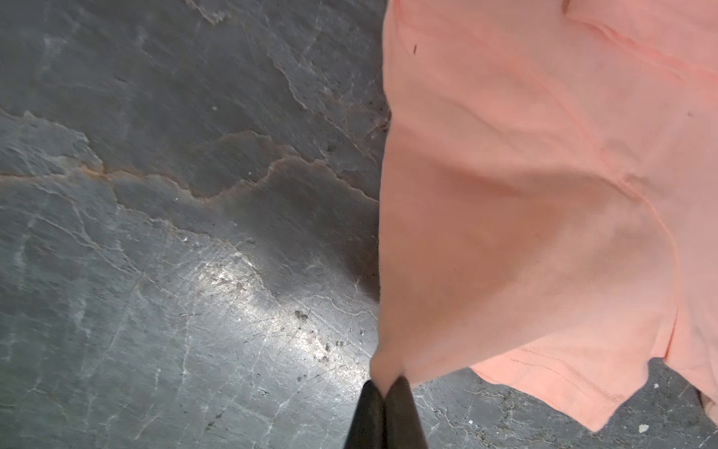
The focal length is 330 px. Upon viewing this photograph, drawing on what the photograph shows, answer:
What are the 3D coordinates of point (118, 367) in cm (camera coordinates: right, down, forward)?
(-9.4, 5.3, 14.2)

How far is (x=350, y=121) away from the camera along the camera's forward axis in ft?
0.441

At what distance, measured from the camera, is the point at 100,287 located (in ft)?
0.442

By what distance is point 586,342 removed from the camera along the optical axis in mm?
169

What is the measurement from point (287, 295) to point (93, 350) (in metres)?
0.075

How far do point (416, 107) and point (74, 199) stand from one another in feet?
0.429

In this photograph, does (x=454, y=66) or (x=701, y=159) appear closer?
(x=454, y=66)

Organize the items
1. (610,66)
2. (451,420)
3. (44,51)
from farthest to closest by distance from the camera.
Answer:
(451,420) → (610,66) → (44,51)

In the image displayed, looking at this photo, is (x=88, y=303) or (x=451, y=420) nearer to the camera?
(x=88, y=303)

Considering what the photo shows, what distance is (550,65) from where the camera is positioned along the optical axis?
0.446 ft

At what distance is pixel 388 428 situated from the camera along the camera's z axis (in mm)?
75

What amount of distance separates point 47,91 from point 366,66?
0.358 feet

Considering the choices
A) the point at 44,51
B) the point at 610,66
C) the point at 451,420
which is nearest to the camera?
the point at 44,51

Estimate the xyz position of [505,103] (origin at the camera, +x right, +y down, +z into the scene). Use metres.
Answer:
(0.063, -0.049, 0.137)

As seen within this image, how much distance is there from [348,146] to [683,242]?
7.24 inches

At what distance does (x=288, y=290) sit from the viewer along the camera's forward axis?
14.5 centimetres

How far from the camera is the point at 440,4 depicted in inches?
5.07

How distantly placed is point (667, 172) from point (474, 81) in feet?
0.370

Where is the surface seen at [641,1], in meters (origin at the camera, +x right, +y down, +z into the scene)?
(0.125, -0.092, 0.134)

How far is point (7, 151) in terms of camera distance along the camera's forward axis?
0.399ft

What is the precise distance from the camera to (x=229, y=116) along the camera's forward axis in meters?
0.128

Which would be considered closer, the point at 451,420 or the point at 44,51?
the point at 44,51

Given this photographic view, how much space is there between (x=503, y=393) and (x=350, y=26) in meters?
0.181
